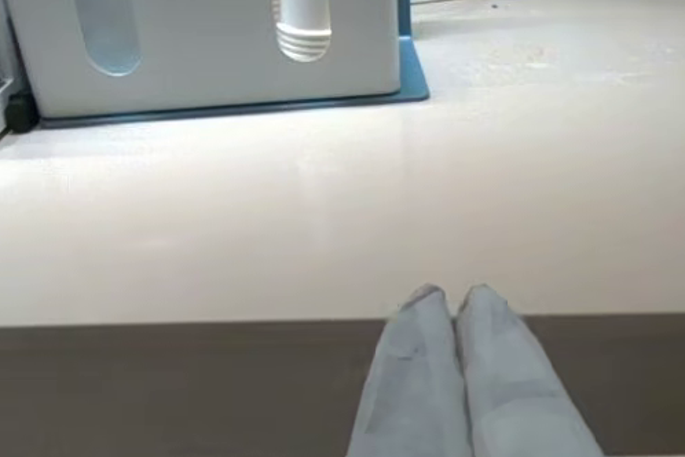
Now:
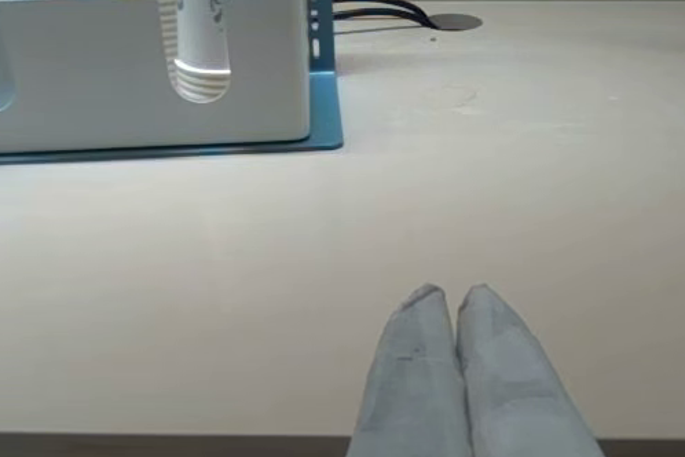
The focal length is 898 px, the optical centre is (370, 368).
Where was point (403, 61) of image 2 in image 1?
[473, 25]
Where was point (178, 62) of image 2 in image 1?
[282, 26]
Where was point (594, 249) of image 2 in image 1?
[667, 172]
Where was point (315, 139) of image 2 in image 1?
[404, 92]
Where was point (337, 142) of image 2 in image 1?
[423, 94]
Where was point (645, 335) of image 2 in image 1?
out of view
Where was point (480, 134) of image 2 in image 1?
[551, 83]
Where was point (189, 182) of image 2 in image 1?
[296, 131]
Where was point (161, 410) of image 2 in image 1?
[314, 302]
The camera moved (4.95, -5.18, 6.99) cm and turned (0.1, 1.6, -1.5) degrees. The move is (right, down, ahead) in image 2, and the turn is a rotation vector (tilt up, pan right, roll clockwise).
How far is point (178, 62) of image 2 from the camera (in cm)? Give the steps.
Match in image 1: (282, 26)
Lens distortion: small
Corrected for the turn = (282, 26) rotated by (-0.1, -1.6, 1.5) degrees = (266, 24)
Shift in x = 266 − 178 = 88 px
Pixels from centre = 266 − 370 = -104 px
Depth = (focal length × move right − pixels from centre × move ahead) / shift = (898 × 4.95 − (-104) × 6.99) / 88 = (4445.1 − (-726.96)) / 88 = 5172.06 / 88 = 58.8 cm
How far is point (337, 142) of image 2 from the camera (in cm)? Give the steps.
Match in image 1: (423, 94)
Lens distortion: small
Corrected for the turn = (423, 94) rotated by (-0.1, -1.6, 1.5) degrees = (405, 97)
Shift in x = 405 − 337 = 68 px
Pixels from centre = 405 − 370 = 35 px
Depth = (focal length × move right − pixels from centre × move ahead) / shift = (898 × 4.95 − 35 × 6.99) / 68 = (4445.1 − 244.65) / 68 = 4200.45 / 68 = 61.8 cm
